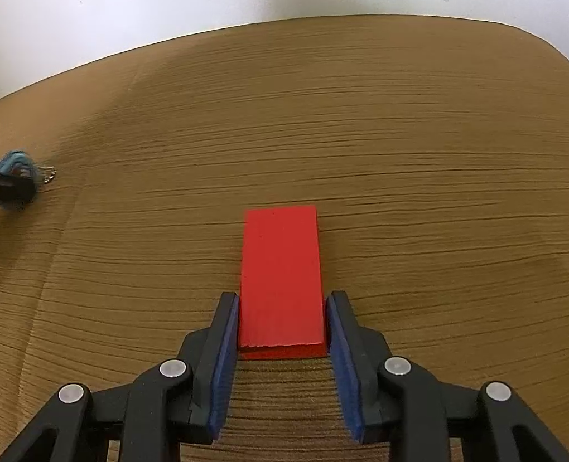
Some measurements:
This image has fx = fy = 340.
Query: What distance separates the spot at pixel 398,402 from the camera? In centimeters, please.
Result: 7.1 centimeters from the camera.
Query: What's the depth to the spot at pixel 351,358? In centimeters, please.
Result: Roughly 8.8 centimeters from the viewpoint.
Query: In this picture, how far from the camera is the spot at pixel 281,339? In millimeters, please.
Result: Roughly 116 millimeters from the viewpoint.
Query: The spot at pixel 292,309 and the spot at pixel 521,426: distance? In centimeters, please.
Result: About 8.6 centimeters apart.
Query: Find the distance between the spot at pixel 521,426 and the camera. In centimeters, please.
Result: The camera is 5.5 centimeters from the spot at pixel 521,426.
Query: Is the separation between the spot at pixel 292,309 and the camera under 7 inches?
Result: Yes
